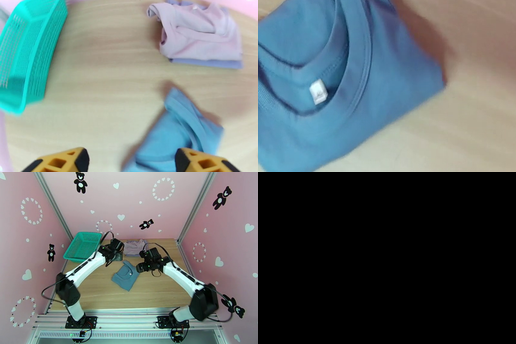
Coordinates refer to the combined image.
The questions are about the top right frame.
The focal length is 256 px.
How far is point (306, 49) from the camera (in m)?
0.249
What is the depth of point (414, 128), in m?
0.228
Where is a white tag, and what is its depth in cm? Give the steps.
Location: (317, 90)
Endpoints: (314, 81), (322, 102)
Span in the image = sqrt((322 - 314)^2 + (102 - 81)^2) = 22 px
Actual span: about 2.1 cm
Distance from the camera = focal length * actual span / span in the image = 256 * 2.1 / 22 = 24.4 cm
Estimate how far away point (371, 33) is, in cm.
20.8
